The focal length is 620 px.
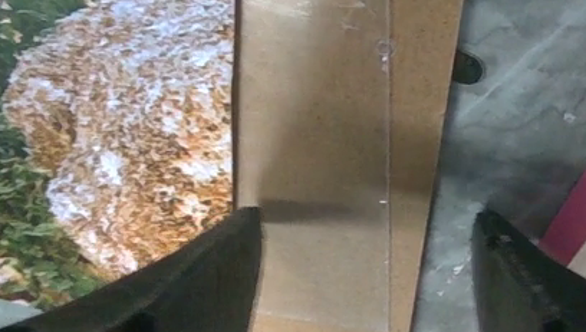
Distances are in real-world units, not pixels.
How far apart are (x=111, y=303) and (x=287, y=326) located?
0.322 ft

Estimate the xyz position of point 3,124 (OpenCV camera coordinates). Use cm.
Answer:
(-7.1, -1.1, 16.8)

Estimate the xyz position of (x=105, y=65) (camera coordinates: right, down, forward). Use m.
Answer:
(-0.041, -0.023, 0.146)

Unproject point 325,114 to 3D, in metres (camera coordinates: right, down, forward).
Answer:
(0.007, -0.011, 0.137)

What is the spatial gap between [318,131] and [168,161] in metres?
0.041

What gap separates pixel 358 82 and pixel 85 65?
6.3 centimetres

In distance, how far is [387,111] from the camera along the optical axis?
131mm

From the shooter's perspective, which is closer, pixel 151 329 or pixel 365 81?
pixel 151 329

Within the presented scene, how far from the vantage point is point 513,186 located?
13.8 centimetres

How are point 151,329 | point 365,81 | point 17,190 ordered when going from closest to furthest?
point 151,329 < point 365,81 < point 17,190

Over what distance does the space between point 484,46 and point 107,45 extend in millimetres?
82

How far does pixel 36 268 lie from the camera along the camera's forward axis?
0.203 m

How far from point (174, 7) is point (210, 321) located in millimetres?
63

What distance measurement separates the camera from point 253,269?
14.4cm

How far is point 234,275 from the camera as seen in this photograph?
0.128 m

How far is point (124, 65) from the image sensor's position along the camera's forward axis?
14.5cm

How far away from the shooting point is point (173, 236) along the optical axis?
0.174m

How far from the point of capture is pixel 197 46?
0.135 m

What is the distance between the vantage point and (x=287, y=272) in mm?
170

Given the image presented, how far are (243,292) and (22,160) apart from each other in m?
0.076

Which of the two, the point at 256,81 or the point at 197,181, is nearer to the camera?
the point at 256,81

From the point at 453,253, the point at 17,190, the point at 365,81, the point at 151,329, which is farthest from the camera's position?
the point at 17,190
